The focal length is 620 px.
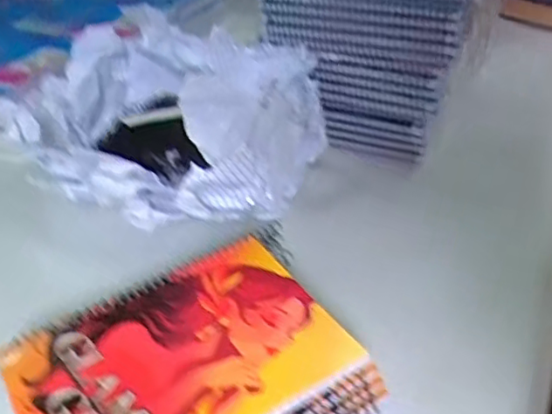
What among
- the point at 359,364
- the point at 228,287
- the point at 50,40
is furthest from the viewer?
the point at 50,40

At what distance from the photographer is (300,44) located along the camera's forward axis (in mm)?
601

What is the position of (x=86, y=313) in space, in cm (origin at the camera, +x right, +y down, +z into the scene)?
(-13.0, 7.4, 43.1)

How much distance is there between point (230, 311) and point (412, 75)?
27.7 centimetres

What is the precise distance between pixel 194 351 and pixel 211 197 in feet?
0.53

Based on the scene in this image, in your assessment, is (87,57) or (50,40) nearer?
(87,57)

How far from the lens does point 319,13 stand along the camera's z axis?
581 mm

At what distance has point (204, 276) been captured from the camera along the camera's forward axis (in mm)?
452

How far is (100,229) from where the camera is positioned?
1.954ft

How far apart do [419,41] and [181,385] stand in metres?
0.35

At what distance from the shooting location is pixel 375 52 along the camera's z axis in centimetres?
56.9

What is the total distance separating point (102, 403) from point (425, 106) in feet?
1.24

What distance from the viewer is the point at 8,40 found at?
852 mm

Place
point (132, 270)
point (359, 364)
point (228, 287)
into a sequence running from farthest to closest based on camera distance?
1. point (132, 270)
2. point (228, 287)
3. point (359, 364)

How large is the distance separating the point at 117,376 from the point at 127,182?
166mm

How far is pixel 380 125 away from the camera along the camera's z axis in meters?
0.61

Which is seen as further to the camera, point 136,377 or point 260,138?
point 260,138

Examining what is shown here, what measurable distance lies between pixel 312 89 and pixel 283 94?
0.06 meters

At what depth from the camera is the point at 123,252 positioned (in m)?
0.60

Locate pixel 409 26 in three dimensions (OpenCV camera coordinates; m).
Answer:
(0.116, -0.157, 0.535)

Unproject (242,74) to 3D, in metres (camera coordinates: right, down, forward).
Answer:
(-0.033, -0.130, 0.607)

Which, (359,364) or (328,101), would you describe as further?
(328,101)

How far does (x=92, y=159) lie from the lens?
1.683 feet
